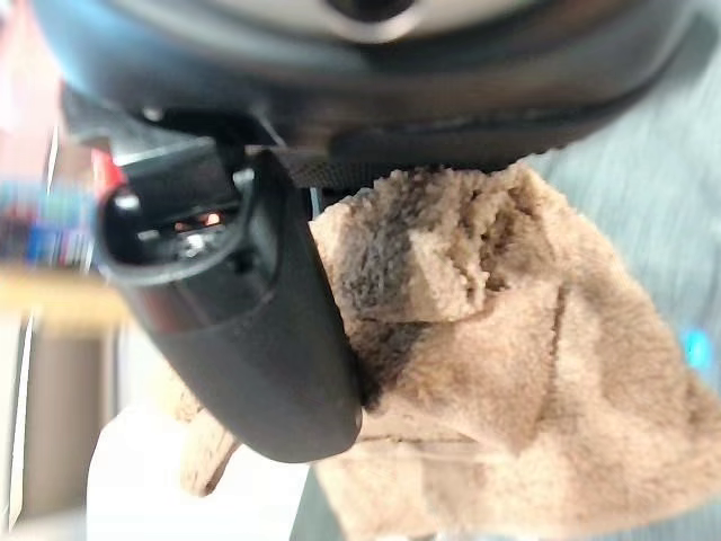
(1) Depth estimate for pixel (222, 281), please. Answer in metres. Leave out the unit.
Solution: 0.055
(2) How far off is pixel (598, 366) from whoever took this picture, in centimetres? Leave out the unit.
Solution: 9.1
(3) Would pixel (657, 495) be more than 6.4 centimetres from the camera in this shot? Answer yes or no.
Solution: yes
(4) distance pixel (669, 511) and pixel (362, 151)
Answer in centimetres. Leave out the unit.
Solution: 12.7
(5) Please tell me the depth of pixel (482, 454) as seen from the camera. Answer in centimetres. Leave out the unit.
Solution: 9.8
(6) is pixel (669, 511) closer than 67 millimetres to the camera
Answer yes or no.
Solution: no
